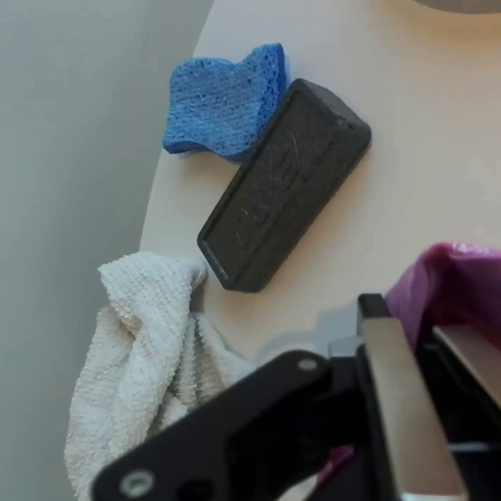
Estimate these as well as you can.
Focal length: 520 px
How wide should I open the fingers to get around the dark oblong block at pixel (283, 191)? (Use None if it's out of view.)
about 5.5 cm

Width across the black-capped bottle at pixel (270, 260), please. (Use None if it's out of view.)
None

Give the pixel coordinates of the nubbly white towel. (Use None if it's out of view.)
(131, 368)

